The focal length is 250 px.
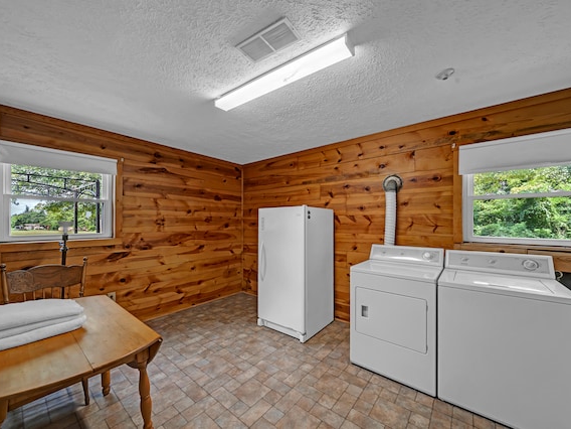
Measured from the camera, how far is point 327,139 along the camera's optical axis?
10.2ft

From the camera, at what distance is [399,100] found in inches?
82.6

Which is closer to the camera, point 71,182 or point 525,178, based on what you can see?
point 525,178

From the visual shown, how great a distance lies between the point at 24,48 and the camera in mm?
1522

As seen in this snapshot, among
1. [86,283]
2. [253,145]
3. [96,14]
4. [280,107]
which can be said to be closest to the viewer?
[96,14]

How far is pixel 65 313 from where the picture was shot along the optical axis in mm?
1282

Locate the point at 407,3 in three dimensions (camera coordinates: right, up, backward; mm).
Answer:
(584, 1001, -1172)

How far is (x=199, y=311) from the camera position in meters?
3.46

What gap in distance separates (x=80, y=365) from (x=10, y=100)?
2423mm

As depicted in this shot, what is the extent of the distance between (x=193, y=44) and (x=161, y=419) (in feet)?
7.61

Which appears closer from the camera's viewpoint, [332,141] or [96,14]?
[96,14]

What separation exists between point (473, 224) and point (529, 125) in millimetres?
928

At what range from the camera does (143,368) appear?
4.10 feet

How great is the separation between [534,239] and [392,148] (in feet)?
4.92

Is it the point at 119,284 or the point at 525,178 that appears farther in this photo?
the point at 119,284

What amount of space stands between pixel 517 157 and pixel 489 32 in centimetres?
125

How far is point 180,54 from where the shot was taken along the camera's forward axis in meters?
1.55

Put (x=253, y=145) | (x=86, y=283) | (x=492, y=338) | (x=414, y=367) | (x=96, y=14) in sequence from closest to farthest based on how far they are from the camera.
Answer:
(x=96, y=14), (x=492, y=338), (x=414, y=367), (x=86, y=283), (x=253, y=145)

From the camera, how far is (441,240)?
8.05 feet

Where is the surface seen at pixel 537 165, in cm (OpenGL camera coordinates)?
(207, 40, -199)

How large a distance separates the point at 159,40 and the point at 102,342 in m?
1.60

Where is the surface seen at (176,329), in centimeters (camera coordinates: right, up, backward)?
(-124, -132, -292)

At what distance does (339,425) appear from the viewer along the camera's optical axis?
1579 mm
